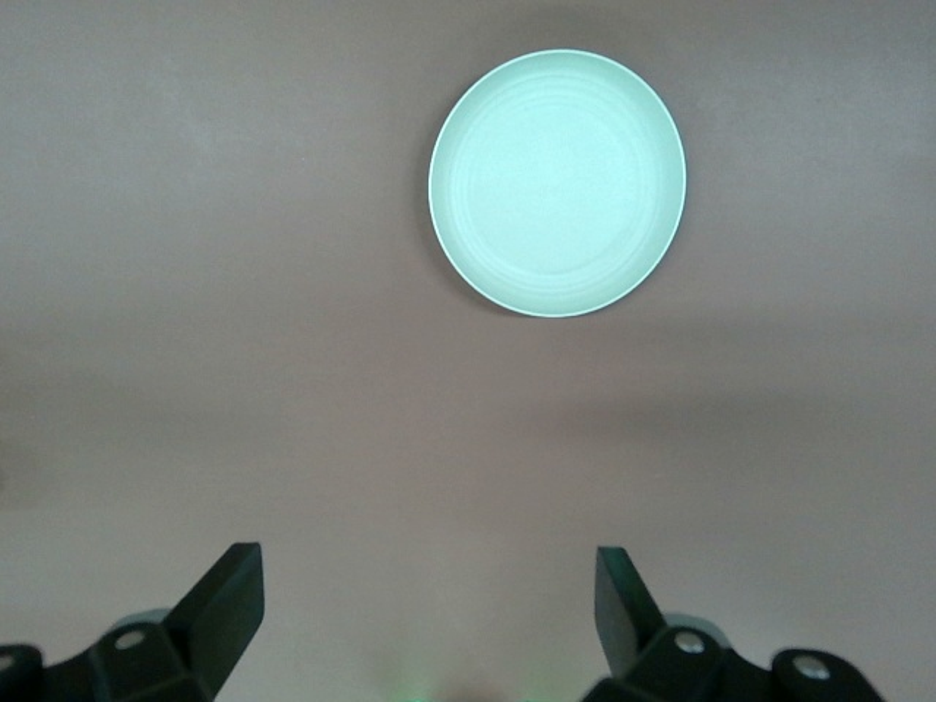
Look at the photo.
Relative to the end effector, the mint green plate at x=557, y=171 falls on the right.
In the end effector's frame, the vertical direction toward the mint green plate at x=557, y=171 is up.
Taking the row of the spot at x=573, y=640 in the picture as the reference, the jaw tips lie above it.
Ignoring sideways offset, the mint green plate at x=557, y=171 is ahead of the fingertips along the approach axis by 14.1 inches.
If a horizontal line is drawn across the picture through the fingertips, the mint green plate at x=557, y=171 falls above it.
